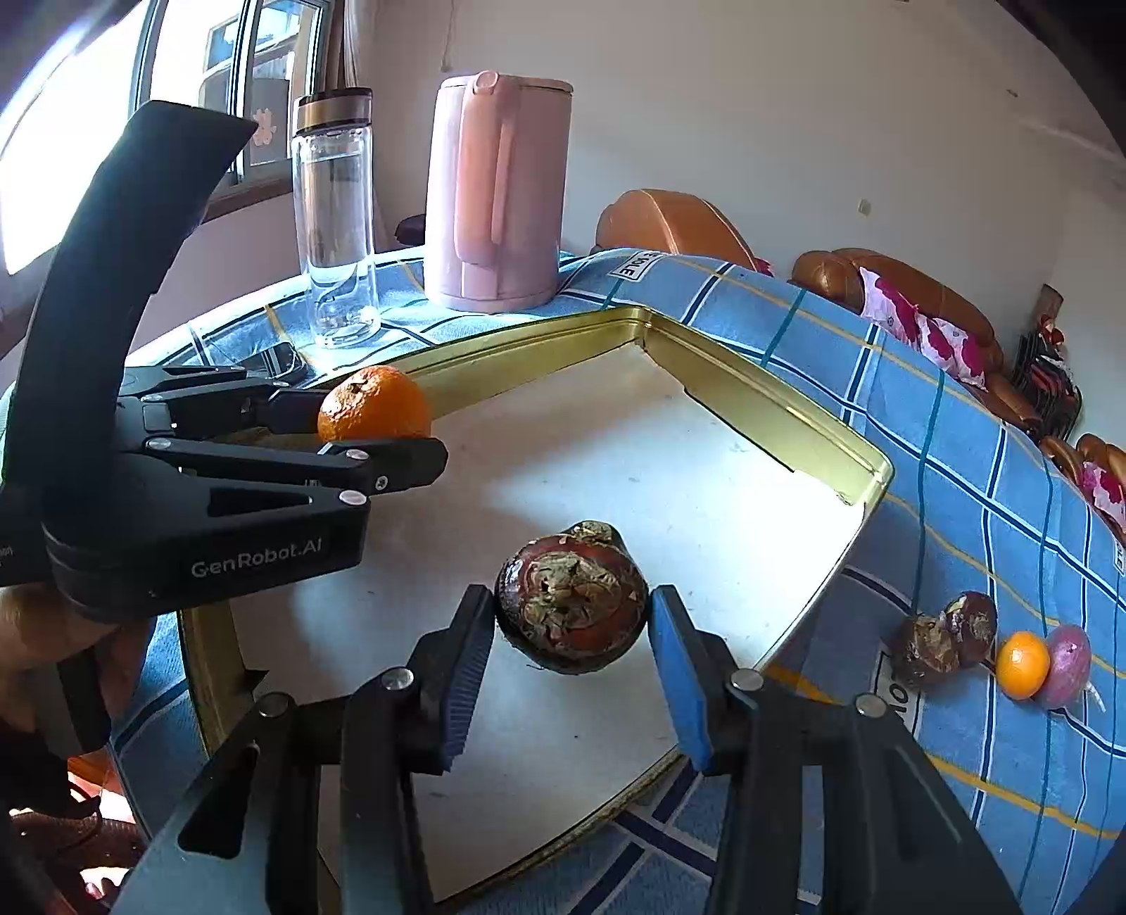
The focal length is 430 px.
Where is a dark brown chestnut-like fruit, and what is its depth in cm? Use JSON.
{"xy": [571, 595], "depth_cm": 10.9}
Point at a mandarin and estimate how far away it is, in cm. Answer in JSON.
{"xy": [374, 412], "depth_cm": 14.1}
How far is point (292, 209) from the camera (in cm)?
119.5
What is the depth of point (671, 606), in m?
0.105
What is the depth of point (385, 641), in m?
0.136
